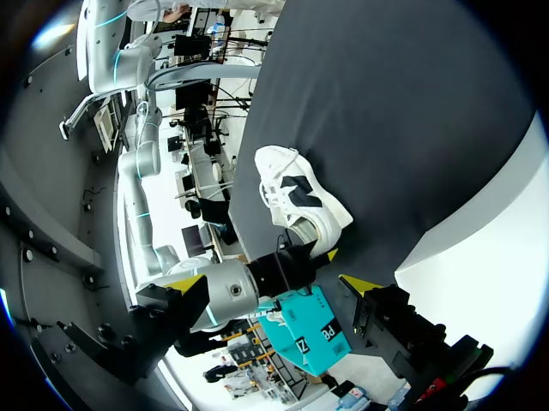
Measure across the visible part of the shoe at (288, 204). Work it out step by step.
True size ≈ 13.0 cm
Endpoints: (272, 217), (317, 181)
Apparent size = √((317 − 272)² + (217 − 181)²) = 58 px
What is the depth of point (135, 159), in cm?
52.7
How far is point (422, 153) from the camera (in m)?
0.20
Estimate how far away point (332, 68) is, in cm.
28.3
